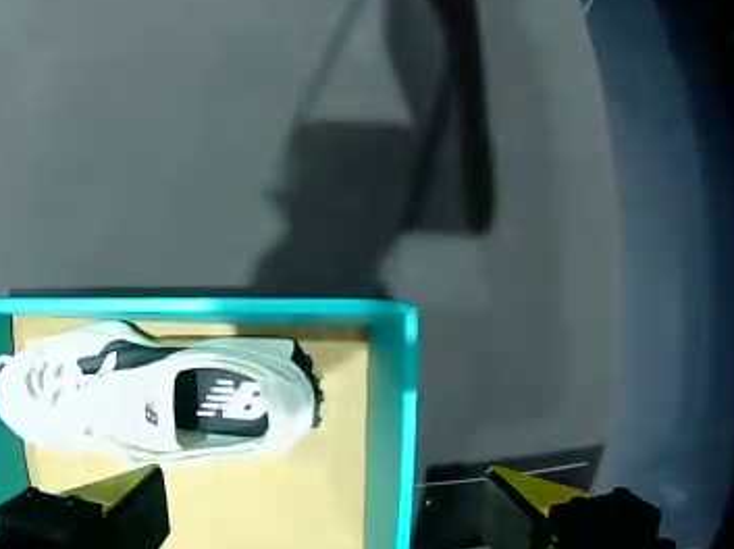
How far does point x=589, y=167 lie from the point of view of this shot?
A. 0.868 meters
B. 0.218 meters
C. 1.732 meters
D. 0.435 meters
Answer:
D
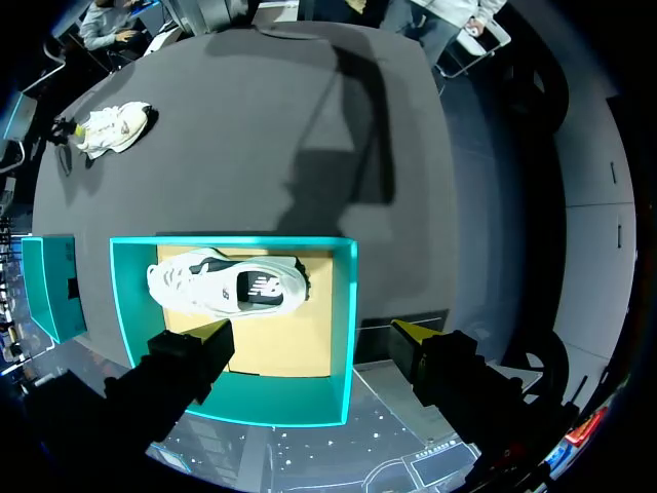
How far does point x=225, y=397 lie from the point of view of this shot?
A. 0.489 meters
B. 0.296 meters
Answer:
B
